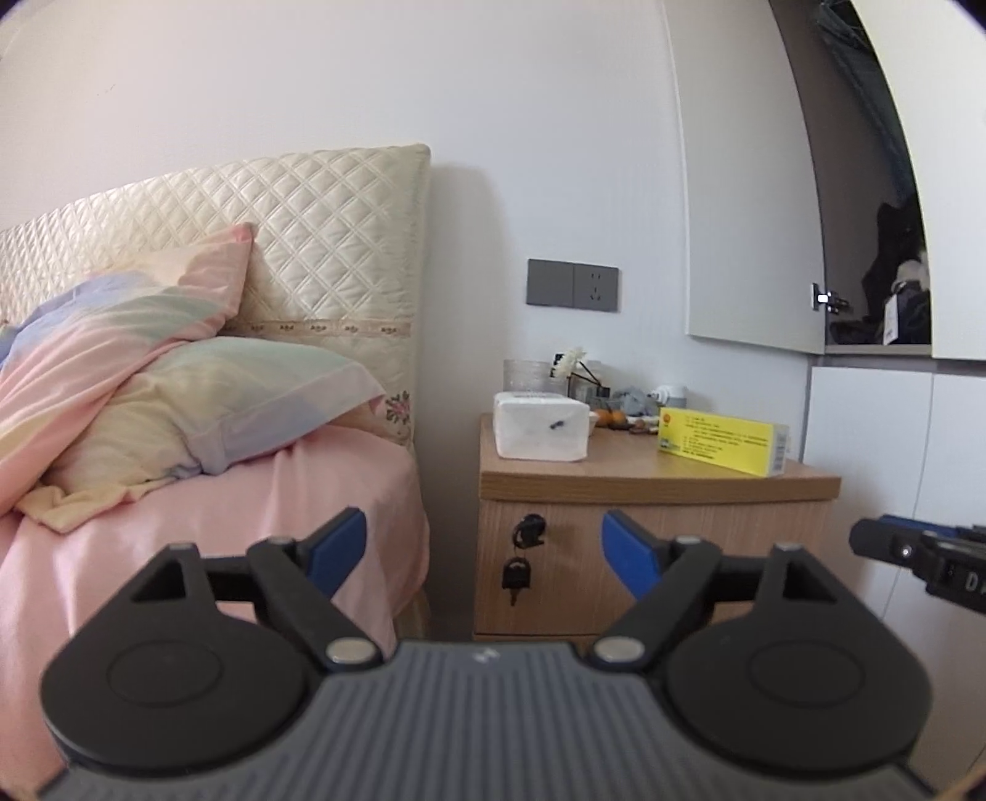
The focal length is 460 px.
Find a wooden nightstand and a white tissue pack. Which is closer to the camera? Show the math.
Wooden nightstand: at (676, 496), depth ≈ 38.5 cm
White tissue pack: at (542, 426), depth ≈ 42.8 cm
Comparison: 38.5 < 42.8
Closer to the camera: wooden nightstand
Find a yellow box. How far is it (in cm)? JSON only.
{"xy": [737, 443], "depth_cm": 41.7}
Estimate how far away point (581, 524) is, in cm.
39.4
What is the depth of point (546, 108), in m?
0.77
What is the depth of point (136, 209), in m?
0.67
